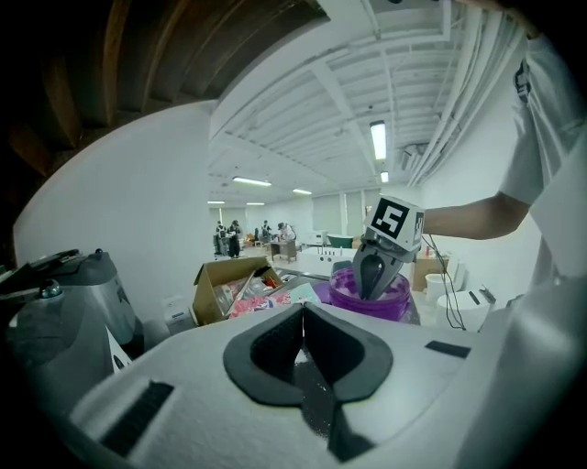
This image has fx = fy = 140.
The image puts the surface at (199, 322) at a depth of 77 cm.
The surface at (328, 113) lies at roughly 153 cm from the camera.
Of the surface at (304, 123) and the surface at (368, 184), the one sitting further away is the surface at (368, 184).
The distance from the camera to the surface at (314, 175) is 415 cm.
The surface at (183, 286) sits 99 cm from the camera.
The segment joining the surface at (199, 322) and the surface at (304, 123) has a length of 265 cm.
The depth of the surface at (295, 262) is 448 cm.
